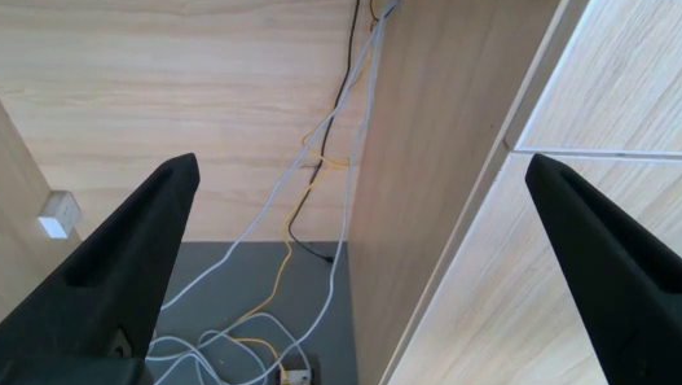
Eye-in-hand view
Depth to the surface at 313,112, please. Report lengths in cm. A rough figure will do. The camera is 88 cm from the surface at 313,112.
Depth to the surface at 403,17, please. Report lengths in cm. A rough figure will do. The camera is 64 cm from the surface at 403,17.
Depth to the surface at 386,73, please. Report lengths in cm. A rough figure will do. The camera is 73 cm from the surface at 386,73.
Depth to the surface at 545,376, please. Report lengths in cm. A rough figure will do. The camera is 73 cm from the surface at 545,376.
